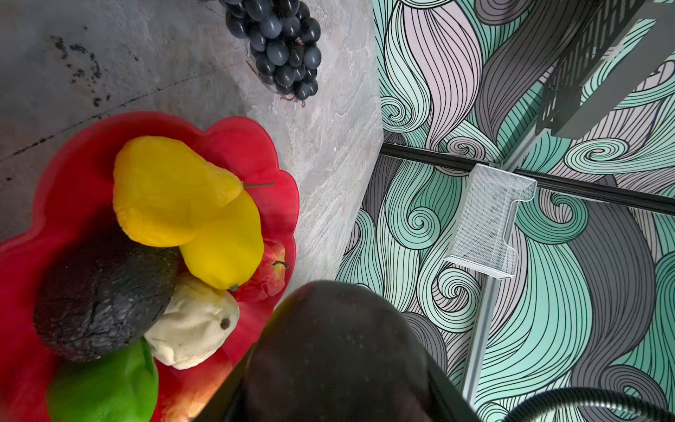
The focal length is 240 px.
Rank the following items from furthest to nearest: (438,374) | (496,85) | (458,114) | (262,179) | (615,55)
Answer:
(458,114) → (496,85) → (615,55) → (262,179) → (438,374)

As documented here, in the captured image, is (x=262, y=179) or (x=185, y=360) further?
(x=262, y=179)

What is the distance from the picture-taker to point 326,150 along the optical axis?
0.43 meters

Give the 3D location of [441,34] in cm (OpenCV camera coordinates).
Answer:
(22.2, -34.8, 48.4)

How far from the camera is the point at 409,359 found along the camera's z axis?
0.241ft

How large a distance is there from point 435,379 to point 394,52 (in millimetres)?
638

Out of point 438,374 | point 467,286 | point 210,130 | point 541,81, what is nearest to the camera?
point 438,374

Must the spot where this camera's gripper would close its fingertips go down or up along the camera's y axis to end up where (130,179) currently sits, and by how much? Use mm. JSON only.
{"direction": "up", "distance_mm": 67}

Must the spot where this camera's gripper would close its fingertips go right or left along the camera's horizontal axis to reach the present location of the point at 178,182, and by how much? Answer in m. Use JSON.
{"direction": "left", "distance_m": 0.078}

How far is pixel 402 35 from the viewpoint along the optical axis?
1.679 ft

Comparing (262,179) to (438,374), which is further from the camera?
(262,179)

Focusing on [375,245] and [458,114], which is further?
[375,245]

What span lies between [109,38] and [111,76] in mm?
19

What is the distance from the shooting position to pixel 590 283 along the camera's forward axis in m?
0.61

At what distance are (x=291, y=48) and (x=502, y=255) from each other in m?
0.67

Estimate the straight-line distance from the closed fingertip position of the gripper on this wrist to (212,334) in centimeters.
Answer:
10.5

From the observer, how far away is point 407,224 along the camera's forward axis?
0.77 m

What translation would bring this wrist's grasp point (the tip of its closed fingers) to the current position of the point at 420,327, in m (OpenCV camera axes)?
(0.252, 0.243, 0.583)

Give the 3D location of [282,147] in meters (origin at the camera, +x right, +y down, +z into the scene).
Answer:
(-0.065, -0.085, 0.311)

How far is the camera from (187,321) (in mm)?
162

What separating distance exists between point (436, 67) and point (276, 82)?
1.552 ft

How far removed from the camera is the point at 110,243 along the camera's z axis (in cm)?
13.5

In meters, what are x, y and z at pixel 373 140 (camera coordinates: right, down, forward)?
(0.119, -0.208, 0.687)

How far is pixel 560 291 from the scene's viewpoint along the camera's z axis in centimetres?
62.4

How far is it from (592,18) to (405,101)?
1.178 ft

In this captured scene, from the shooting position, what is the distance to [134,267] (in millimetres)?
134

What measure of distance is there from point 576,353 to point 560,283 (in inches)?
6.15
